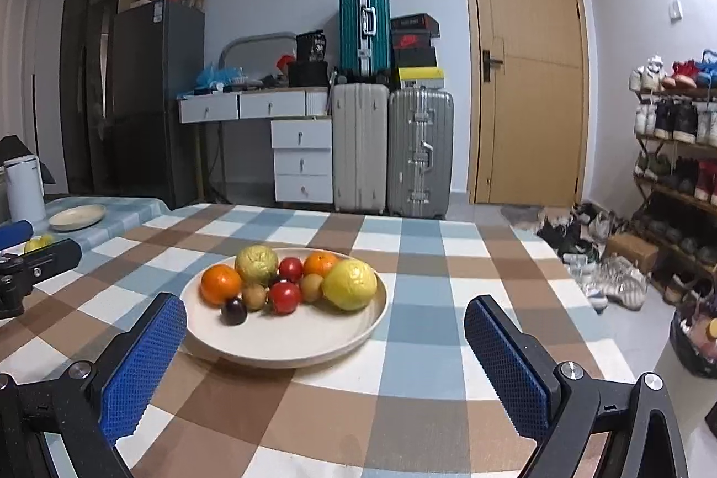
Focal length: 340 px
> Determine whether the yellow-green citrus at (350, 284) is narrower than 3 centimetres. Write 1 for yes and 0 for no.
0
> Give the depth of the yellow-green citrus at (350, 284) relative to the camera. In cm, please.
It's roughly 35.9 centimetres from the lens.
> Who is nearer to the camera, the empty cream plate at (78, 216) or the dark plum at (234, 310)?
That's the dark plum.
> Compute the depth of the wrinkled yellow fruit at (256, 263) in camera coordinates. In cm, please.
The wrinkled yellow fruit at (256, 263) sits about 40.8 centimetres away.
